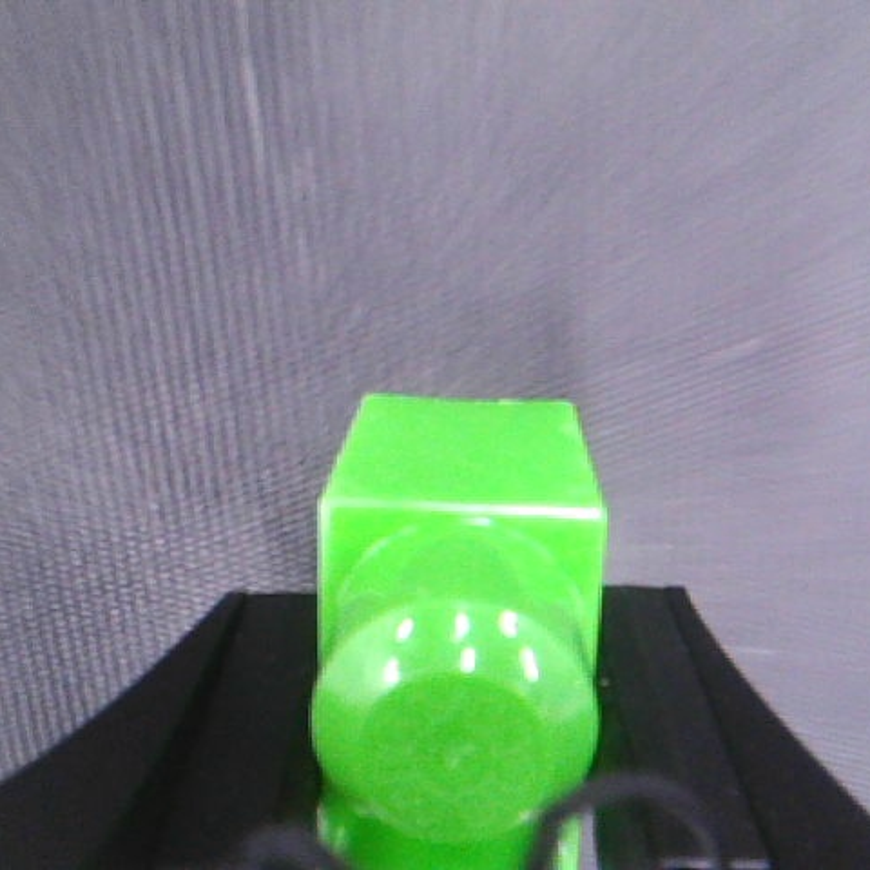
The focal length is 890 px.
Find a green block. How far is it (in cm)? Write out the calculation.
Pixel: (463, 512)
Edge pixels: (319, 630), (594, 640)
Span in the image = √((594 - 319)² + (640 - 630)²) = 275 px
Real span ≈ 2.7 cm
Depth = focal length × real span / span in the image = 890 × 2.7 / 275 = 8.7 cm
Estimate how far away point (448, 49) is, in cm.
13.2
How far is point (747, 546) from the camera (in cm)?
15.7
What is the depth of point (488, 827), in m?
0.08
